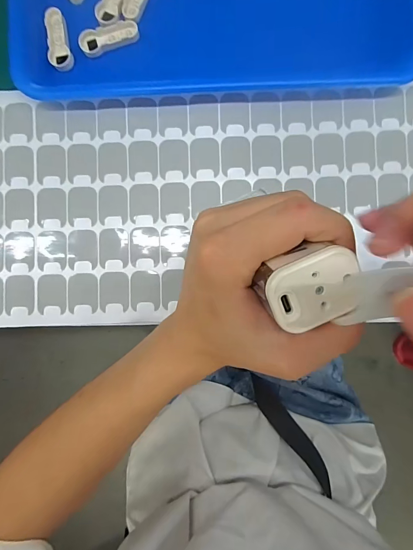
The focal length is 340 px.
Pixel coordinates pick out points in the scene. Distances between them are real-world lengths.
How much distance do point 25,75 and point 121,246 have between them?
15.9 centimetres

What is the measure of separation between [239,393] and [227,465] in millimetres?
87

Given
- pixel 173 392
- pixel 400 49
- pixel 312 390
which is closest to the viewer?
pixel 173 392

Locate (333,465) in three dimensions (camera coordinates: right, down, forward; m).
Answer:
(0.142, 0.212, 0.388)

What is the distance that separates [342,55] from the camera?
0.927ft

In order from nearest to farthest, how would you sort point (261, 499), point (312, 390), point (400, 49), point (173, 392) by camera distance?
point (173, 392) → point (400, 49) → point (261, 499) → point (312, 390)

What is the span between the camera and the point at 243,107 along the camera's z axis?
0.931ft

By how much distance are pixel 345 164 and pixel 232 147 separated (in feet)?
0.317

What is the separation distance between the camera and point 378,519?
1.415 ft

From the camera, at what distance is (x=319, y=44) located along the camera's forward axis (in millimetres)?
289

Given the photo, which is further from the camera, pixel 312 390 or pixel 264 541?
pixel 312 390

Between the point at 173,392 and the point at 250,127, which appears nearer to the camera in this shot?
the point at 173,392

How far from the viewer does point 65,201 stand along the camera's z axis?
0.955ft

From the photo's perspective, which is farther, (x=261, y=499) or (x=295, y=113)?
(x=261, y=499)

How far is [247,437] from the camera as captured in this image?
1.270 ft

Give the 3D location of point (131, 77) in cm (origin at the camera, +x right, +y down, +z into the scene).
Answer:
(-6.4, -17.1, 28.9)

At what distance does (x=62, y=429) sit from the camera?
9.01 inches

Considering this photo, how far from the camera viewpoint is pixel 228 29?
11.60 inches

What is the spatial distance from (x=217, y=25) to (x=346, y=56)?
117 mm

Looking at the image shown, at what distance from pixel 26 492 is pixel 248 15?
40.8 cm

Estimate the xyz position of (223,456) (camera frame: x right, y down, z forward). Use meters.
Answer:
(0.018, 0.198, 0.382)

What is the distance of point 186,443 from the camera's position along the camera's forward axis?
1.277ft

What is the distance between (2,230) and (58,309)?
3.31 inches
